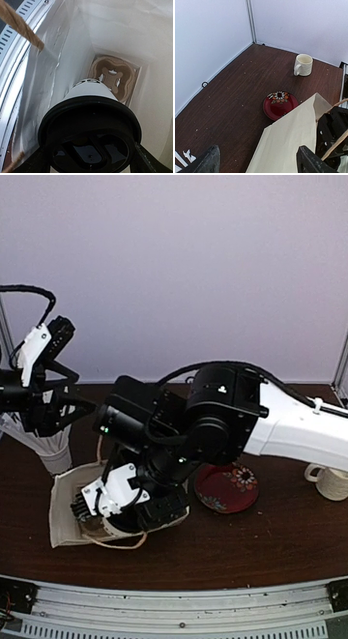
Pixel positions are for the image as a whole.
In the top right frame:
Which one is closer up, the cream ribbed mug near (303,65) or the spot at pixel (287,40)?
The cream ribbed mug near (303,65).
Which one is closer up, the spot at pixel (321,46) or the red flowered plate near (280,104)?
The red flowered plate near (280,104).
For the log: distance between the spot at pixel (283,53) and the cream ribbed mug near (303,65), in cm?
25.8 cm.
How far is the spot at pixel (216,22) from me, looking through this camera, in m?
0.619 m.
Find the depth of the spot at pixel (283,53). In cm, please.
81.3 cm.
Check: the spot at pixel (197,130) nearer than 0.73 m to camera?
Yes.
